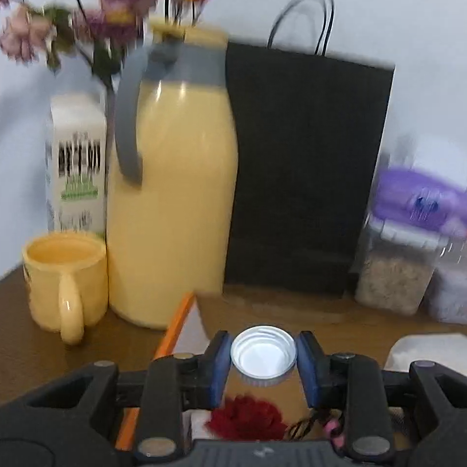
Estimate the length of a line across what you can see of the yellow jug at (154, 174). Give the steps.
Real size ≈ 13.1 cm
Endpoints: (108, 170), (235, 183)
Size in pixels = √((235 − 108)² + (183 − 170)²) = 128 px
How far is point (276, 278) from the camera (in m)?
0.511
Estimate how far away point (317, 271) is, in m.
0.504
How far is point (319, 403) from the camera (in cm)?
9.9
